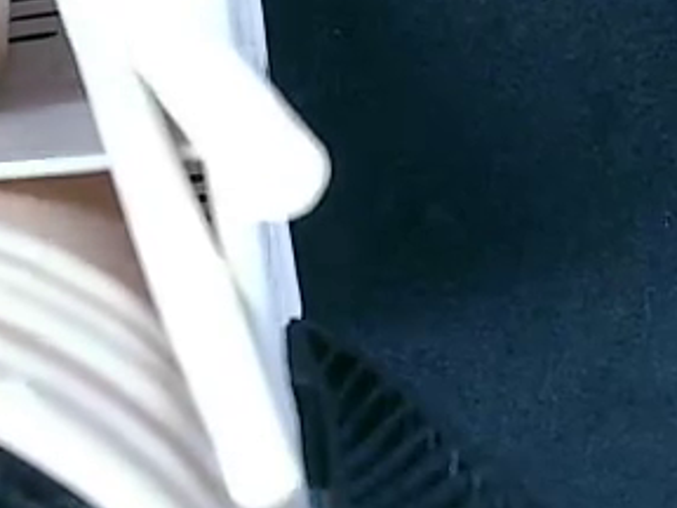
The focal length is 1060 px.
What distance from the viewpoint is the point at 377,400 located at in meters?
0.117

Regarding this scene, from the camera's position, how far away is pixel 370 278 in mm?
240

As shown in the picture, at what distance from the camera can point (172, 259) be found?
0.106 metres

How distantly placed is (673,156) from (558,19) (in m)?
0.039

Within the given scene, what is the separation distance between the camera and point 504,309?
242mm

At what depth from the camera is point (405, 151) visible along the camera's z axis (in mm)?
231

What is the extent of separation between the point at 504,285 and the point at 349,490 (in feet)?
0.467

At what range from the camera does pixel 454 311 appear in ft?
0.796

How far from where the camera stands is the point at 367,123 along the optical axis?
230mm

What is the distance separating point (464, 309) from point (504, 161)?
0.115 ft

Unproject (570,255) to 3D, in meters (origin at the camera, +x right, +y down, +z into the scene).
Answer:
(0.051, 0.000, 0.239)

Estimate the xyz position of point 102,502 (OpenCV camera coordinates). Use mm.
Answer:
(-21, 22, 93)

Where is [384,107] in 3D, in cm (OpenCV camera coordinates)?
(1.0, -3.2, 22.8)

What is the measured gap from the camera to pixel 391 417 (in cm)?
11.4

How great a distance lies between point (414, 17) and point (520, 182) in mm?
43

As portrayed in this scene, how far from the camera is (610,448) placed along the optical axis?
253mm
